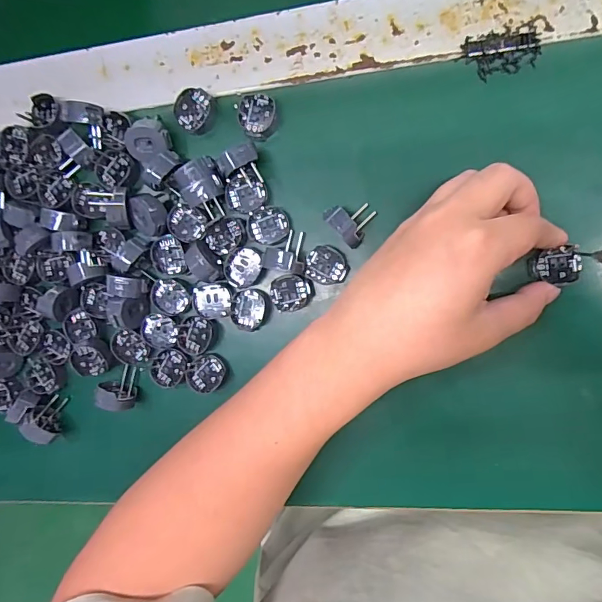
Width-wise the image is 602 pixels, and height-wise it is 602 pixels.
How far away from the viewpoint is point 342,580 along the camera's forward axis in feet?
0.889

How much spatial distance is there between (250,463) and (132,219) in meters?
0.187

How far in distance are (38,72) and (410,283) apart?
316 mm

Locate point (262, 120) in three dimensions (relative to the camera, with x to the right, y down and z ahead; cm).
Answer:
(-2.6, -12.2, 30.1)

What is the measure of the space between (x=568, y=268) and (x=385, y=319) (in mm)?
128

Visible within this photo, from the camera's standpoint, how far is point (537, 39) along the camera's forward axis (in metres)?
0.270

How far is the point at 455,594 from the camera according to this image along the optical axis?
27.4 cm

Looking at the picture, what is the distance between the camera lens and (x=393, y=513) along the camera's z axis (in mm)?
345

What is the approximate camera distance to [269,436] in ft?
0.816

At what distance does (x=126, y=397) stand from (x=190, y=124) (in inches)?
7.91

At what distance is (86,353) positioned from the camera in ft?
1.087

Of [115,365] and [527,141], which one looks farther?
[115,365]

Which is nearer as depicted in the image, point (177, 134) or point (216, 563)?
point (216, 563)

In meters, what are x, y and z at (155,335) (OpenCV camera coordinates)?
(-0.106, 0.025, 0.326)

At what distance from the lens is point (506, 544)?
31.2cm

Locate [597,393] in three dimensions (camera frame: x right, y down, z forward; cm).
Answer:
(18.9, 5.9, 27.8)

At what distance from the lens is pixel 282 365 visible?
0.256 meters

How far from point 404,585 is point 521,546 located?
0.100m

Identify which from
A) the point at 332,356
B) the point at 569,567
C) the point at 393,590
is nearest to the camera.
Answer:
the point at 332,356

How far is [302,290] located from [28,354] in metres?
0.225

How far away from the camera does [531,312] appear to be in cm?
25.6

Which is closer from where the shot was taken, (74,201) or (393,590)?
(393,590)

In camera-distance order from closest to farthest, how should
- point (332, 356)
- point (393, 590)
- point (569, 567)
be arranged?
point (332, 356) → point (393, 590) → point (569, 567)
